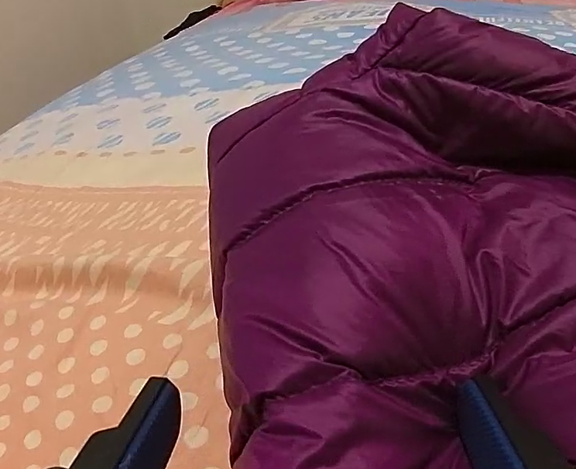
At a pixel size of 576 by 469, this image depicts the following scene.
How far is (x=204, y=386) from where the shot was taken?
18.8cm

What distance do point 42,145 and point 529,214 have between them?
1.779ft

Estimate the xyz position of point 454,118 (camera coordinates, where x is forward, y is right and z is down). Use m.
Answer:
(0.135, 0.050, -0.036)

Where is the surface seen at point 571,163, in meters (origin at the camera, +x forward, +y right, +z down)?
(0.128, 0.087, -0.023)

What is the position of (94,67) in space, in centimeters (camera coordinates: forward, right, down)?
(186.2, -84.4, -72.6)

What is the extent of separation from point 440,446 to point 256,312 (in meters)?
0.053

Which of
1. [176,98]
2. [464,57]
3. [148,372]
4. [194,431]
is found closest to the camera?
[464,57]

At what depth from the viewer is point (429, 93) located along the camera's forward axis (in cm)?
13.8

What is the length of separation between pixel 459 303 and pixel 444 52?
8.2 cm

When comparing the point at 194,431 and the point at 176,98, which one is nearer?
the point at 194,431

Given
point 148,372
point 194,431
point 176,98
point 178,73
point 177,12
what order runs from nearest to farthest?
1. point 194,431
2. point 148,372
3. point 176,98
4. point 178,73
5. point 177,12

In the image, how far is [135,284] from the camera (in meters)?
0.250

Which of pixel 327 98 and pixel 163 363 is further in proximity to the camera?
pixel 163 363

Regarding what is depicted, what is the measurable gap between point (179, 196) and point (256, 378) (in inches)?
10.04

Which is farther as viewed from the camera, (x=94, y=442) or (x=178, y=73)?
(x=178, y=73)

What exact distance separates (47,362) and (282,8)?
1.132 metres

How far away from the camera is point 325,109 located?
0.148 metres

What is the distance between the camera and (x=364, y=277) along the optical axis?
0.109 m

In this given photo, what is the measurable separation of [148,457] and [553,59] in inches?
6.36

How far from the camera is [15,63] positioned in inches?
57.92

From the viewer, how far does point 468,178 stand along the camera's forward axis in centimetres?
13.2

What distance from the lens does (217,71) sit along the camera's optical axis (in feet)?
2.086

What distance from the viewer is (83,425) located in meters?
0.177
